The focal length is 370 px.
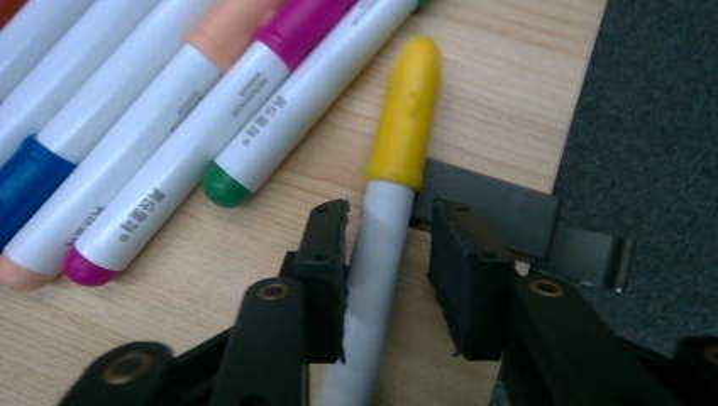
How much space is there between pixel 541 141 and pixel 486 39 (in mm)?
40

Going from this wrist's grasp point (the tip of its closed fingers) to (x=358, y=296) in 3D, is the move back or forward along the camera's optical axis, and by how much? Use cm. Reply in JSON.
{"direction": "back", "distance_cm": 2.3}

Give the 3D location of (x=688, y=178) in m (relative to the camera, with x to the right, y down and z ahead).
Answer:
(0.688, -0.051, 0.762)

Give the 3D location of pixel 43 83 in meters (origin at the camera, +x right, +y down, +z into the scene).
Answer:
(-0.098, -0.037, 0.113)

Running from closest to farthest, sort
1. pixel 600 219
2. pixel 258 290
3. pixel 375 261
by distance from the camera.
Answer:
pixel 258 290
pixel 375 261
pixel 600 219

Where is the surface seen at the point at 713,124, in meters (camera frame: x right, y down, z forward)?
(0.753, -0.167, 0.776)

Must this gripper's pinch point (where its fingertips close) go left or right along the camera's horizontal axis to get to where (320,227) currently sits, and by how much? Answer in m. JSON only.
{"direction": "left", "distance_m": 0.017}

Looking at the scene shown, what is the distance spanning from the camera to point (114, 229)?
0.108 metres

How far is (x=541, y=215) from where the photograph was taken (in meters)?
0.113

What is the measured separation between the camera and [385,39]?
119 mm

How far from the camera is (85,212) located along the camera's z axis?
0.110 metres

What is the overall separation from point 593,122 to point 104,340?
0.919m

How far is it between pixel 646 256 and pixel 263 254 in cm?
88.3

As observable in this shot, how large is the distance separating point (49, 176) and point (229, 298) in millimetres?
65

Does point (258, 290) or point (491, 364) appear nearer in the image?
point (258, 290)

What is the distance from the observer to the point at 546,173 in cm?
11.9

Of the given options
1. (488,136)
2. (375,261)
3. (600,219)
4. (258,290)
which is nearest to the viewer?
(258,290)

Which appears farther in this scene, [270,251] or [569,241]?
[569,241]

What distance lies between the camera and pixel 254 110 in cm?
11.5

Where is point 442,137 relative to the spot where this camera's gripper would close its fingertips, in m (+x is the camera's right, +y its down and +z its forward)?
(0.019, -0.028, 0.010)

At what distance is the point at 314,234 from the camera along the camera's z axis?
0.259 feet

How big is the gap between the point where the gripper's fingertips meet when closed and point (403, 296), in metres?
0.024

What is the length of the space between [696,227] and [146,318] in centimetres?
98.5

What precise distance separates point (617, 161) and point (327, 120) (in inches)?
33.84

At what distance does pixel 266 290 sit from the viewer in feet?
0.223

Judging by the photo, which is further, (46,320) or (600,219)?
(600,219)

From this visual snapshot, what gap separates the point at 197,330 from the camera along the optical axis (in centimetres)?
11.5
